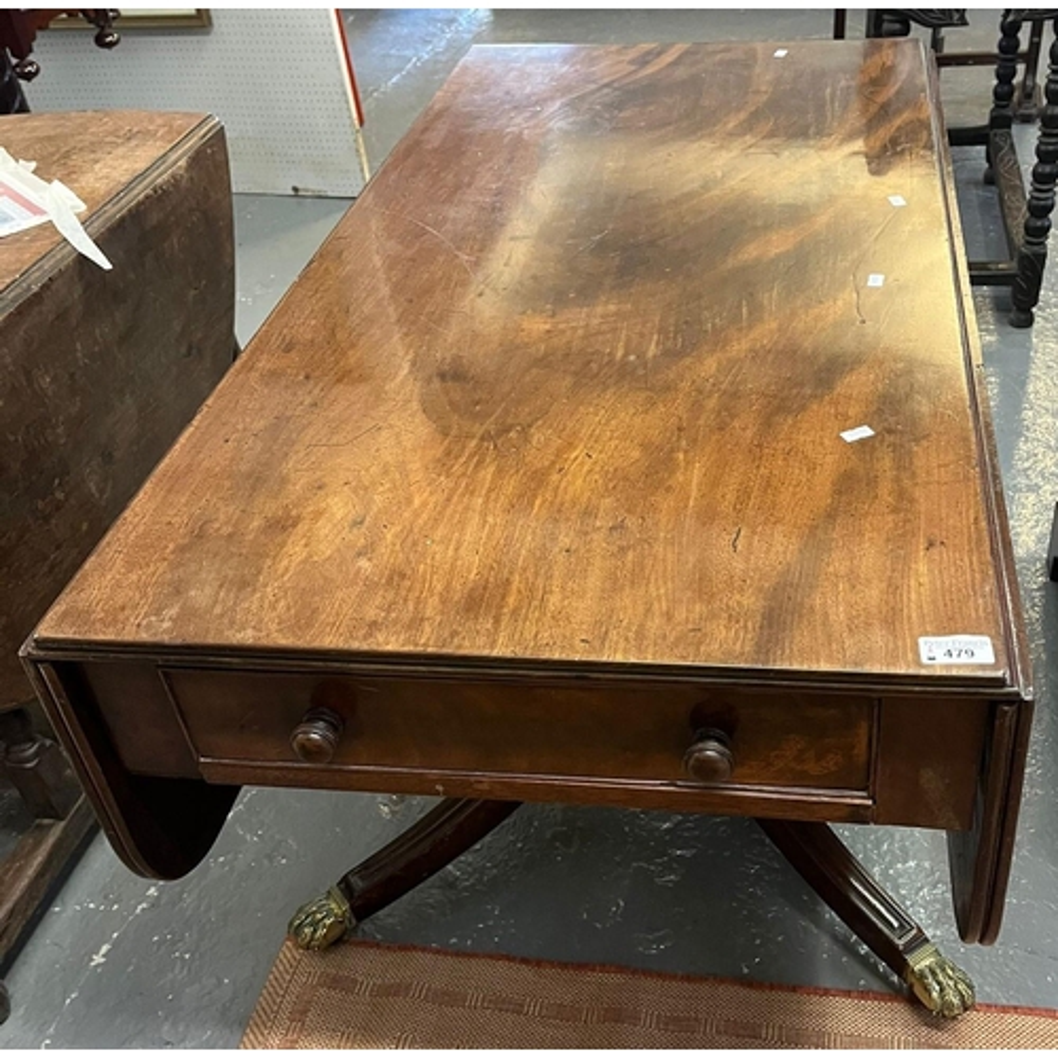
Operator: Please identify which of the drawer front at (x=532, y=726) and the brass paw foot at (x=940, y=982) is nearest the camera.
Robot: the drawer front
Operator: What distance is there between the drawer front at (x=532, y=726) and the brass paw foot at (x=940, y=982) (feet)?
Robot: about 1.8 ft
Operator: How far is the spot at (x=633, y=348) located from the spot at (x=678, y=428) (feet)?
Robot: about 0.4 ft
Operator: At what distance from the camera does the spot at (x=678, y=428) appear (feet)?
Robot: about 4.7 ft
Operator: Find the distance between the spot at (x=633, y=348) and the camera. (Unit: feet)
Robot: about 5.0 ft
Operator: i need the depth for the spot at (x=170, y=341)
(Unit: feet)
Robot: about 6.4 ft
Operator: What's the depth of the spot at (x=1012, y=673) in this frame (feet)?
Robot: about 4.0 ft
